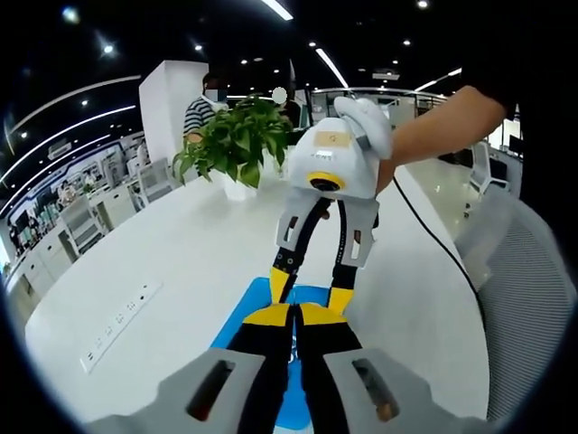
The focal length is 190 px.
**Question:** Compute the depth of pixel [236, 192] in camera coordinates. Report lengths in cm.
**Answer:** 62.5 centimeters

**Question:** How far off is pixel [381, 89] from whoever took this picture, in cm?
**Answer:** 438.8 centimeters

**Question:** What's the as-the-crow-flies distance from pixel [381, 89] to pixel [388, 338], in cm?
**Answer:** 637.4 centimeters

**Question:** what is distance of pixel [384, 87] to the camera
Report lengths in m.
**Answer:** 4.317 meters

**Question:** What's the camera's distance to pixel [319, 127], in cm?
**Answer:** 13.0 centimeters

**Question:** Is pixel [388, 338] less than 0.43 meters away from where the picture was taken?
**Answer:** Yes

